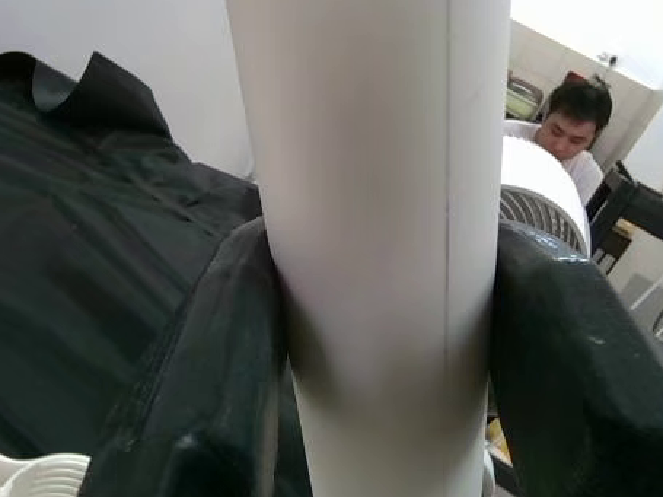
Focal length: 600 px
> What's the camera's distance to pixel (8,341) (centimetres)? Leave out the unit.
35.5
> Need depth of pixel (414,38) from the camera. Answer in centimetres. Leave out the unit.
6.0
> How much farther off is pixel (343,405) than pixel (589,334) (centimetres)? Leave out the unit.
2.2
> Distance between pixel (195,315) and pixel (8,341) please
Answer in centimetres. Leave out the unit.
34.2
> What depth would a depth sensor at the camera report for pixel (264,149) (centimetres)? Leave out the unit.
7.2
> Tell me if pixel (195,315) is beyond 15 centimetres from the camera. True or false?
False
> Find the distance between pixel (324,217) and the camera. Answer in centimetres. Leave out the unit.
6.9
